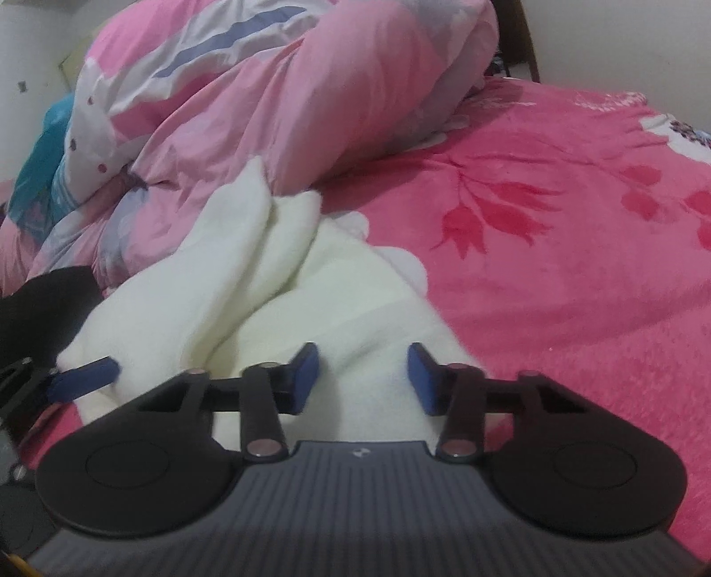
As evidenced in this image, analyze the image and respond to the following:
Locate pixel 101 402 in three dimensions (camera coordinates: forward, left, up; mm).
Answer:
(171, 190, -89)

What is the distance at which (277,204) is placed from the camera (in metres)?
0.28

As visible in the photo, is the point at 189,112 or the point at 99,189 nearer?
the point at 189,112

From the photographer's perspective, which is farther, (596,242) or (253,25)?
(253,25)

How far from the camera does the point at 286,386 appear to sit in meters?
0.10

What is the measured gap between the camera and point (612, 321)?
151 mm

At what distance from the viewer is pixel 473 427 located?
0.211 ft

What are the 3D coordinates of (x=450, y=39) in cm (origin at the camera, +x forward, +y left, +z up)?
(33.3, -11.4, 31.2)

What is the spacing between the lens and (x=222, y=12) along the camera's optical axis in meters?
0.36

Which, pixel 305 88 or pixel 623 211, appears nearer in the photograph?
pixel 623 211

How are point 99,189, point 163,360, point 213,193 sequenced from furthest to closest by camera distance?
point 99,189, point 213,193, point 163,360

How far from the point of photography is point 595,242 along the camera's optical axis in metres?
0.20

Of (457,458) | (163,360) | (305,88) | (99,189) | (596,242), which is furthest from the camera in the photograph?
(99,189)

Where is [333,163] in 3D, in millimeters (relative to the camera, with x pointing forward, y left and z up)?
(342, 32, 127)

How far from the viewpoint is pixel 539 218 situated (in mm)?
246

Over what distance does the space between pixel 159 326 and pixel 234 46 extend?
0.43m

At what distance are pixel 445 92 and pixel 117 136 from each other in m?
0.54

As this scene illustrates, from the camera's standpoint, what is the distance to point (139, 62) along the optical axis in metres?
0.37

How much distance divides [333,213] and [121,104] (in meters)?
0.44

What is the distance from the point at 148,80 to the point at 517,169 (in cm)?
56.9

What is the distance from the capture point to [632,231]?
0.19m

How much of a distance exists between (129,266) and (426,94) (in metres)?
0.49

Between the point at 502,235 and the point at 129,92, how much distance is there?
1.961 feet
